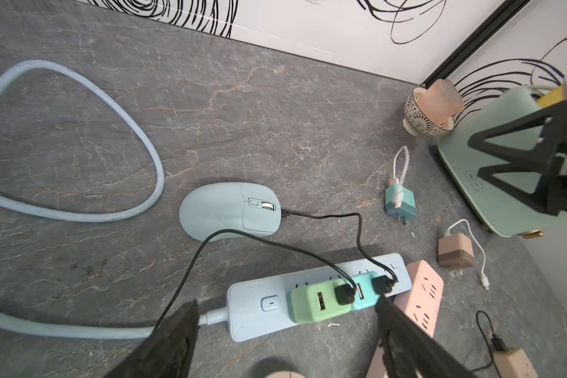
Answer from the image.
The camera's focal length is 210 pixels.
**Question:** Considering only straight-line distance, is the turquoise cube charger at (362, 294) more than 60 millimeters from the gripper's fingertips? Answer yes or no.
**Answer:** yes

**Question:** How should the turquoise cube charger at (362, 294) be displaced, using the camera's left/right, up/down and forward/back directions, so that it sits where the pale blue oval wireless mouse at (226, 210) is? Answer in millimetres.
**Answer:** left by 128 millimeters, up by 67 millimeters, forward by 26 millimeters

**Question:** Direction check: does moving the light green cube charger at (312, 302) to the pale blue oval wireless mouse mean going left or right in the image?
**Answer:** left

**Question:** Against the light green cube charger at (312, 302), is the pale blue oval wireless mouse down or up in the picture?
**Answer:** up

